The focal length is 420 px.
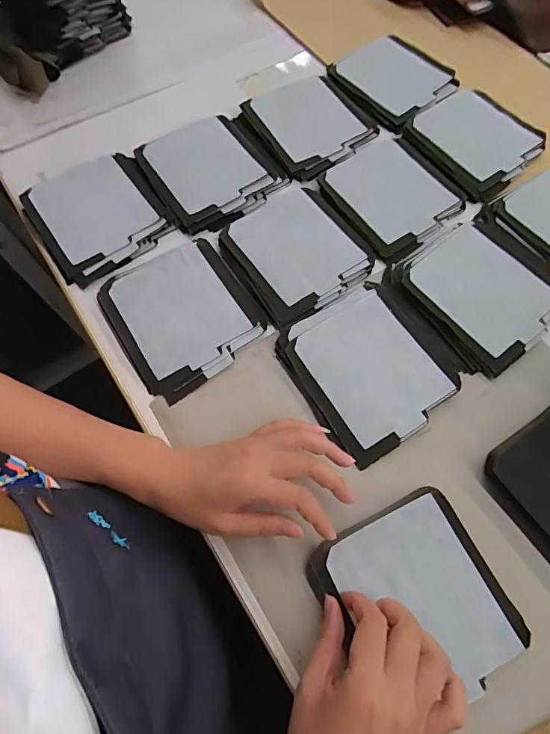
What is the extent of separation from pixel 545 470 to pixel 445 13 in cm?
66.5

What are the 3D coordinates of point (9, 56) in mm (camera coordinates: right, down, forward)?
(-335, -391, 529)

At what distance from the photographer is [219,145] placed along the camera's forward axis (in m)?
0.511

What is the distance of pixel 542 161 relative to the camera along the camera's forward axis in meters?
0.504

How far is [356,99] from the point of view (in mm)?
546

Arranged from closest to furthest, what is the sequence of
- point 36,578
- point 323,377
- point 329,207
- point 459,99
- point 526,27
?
point 36,578 → point 323,377 → point 329,207 → point 459,99 → point 526,27

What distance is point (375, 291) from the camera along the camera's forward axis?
43.8 cm

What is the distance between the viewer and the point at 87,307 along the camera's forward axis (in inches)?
17.26

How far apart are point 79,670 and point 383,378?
312 millimetres

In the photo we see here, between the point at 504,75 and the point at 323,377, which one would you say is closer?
the point at 323,377

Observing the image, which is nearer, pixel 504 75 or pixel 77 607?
pixel 77 607

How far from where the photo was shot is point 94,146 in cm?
51.5

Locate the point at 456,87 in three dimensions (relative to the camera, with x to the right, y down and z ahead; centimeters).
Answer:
(24.4, -37.5, 56.2)

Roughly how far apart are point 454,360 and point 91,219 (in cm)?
41.4

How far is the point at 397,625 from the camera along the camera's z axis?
28.6 cm

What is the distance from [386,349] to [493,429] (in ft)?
0.399

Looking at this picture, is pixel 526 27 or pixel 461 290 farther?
pixel 526 27

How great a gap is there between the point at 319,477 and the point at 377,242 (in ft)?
0.886

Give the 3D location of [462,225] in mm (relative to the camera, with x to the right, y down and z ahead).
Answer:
(213, -161, 479)

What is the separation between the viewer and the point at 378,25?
0.659 meters

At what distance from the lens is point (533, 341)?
413mm

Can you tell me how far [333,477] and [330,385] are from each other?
0.096 m

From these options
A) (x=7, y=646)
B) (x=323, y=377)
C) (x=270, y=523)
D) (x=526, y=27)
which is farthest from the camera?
(x=526, y=27)
